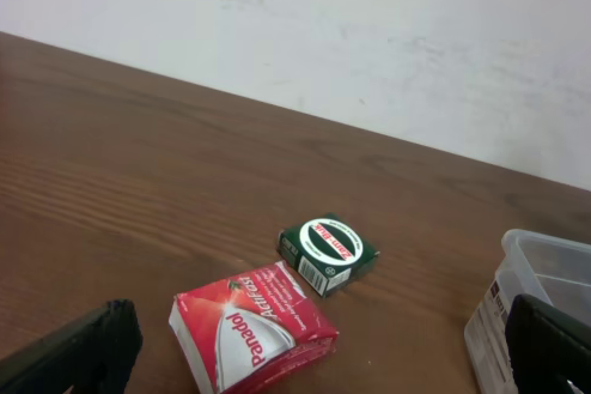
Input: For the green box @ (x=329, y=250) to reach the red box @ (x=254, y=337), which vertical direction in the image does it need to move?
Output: Down.
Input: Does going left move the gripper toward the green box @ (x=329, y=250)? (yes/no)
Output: No.
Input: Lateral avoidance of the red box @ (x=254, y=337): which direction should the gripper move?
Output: Right.
